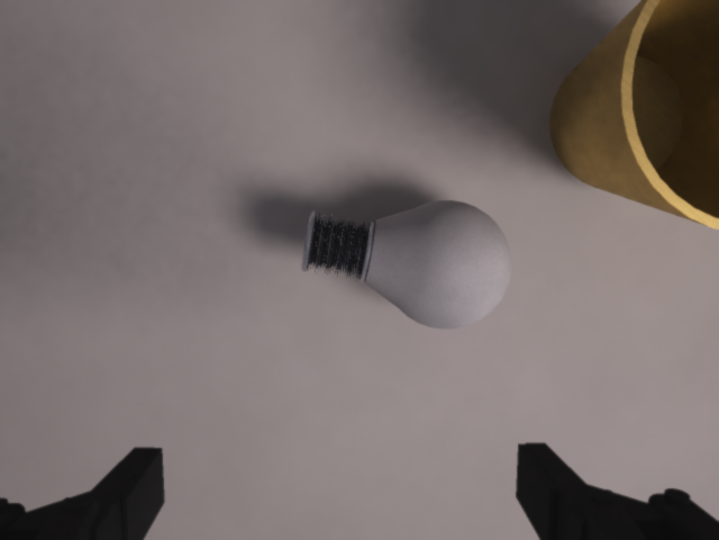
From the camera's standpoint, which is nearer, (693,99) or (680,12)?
(680,12)

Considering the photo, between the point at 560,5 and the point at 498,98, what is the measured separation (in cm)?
4.7

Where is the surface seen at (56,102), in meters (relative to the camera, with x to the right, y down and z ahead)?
(-0.130, -0.072, 0.249)

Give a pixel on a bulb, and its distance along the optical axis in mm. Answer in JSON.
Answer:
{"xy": [420, 260], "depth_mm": 214}

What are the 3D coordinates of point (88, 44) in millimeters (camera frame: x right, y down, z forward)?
(-115, -96, 246)

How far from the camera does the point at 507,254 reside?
22.3cm

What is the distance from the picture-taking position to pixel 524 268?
0.265 meters

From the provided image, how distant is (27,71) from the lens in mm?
247

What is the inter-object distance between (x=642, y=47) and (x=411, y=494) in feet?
0.734

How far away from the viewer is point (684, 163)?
9.59 inches

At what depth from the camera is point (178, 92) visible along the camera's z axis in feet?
0.820

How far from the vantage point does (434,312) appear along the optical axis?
220mm

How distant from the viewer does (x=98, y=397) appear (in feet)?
0.878

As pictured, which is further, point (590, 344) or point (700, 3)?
point (590, 344)

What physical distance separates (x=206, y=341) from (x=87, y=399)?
0.062 m

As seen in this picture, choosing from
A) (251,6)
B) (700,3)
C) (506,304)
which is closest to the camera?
(700,3)

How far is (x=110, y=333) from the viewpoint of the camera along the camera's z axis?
0.865ft

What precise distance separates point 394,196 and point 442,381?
0.293 ft

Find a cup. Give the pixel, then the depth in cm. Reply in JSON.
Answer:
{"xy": [660, 110], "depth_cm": 25.3}
